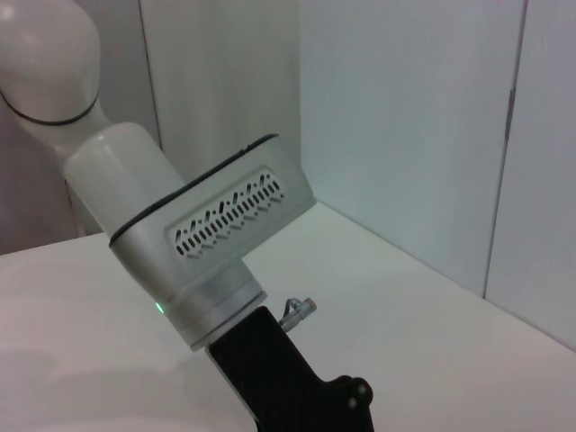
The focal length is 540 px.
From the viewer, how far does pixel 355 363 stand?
0.496 m

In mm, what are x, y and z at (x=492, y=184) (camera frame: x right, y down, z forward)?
(197, -33, 543)

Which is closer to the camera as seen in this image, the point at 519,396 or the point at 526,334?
the point at 519,396

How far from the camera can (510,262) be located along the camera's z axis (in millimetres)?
545

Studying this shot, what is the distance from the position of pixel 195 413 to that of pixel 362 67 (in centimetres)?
45.1

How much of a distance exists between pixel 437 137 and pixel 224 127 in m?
0.975

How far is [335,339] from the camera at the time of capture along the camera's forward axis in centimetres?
52.8

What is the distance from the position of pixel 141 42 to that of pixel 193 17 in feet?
1.170

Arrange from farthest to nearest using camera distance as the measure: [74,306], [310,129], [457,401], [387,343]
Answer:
[310,129] → [74,306] → [387,343] → [457,401]

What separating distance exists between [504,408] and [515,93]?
27.4 centimetres

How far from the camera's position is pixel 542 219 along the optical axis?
1.646 feet

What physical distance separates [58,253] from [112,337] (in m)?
0.222

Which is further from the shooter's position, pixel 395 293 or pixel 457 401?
pixel 395 293

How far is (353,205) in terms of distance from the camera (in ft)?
2.514

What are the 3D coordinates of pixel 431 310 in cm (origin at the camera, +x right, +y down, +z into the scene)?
(14.3, 9.7, 57.0)

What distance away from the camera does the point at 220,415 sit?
445 millimetres

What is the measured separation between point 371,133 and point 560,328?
1.037 feet

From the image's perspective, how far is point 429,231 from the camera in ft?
2.096

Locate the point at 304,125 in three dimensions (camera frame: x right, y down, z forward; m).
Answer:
(0.017, -0.142, 0.835)

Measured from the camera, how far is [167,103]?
71.67 inches

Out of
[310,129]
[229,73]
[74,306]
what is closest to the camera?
[74,306]

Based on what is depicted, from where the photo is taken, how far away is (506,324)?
546 mm

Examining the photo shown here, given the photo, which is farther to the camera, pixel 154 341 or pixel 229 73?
pixel 229 73
